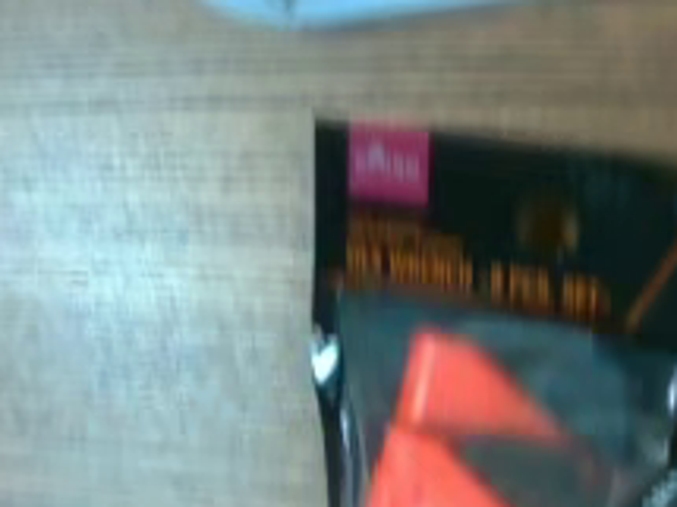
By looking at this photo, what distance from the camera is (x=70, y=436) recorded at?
8.20 inches

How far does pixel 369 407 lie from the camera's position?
6.81 inches

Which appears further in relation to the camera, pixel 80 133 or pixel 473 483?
pixel 80 133

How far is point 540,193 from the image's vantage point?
0.547ft

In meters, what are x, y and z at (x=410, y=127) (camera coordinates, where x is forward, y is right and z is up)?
(0.173, 0.013, 0.022)

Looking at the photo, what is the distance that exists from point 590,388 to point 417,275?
0.03 meters

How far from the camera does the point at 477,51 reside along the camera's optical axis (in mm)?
184

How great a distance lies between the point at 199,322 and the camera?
0.20 metres

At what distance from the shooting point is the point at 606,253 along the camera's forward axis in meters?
0.16

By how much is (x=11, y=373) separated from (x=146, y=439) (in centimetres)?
3.4

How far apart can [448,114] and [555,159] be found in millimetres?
26

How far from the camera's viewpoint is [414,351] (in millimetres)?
171

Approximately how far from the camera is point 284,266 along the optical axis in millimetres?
195

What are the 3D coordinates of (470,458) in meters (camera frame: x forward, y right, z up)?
(0.164, 0.021, -0.032)

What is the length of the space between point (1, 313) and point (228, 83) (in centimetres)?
6.8

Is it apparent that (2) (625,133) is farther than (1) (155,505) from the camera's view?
No

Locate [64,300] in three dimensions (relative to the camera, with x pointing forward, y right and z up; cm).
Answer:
(21.0, -5.5, -0.9)

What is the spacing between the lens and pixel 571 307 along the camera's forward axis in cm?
16.5

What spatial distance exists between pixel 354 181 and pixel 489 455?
51 millimetres

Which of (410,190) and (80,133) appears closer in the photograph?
(410,190)

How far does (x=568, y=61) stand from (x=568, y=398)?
59mm
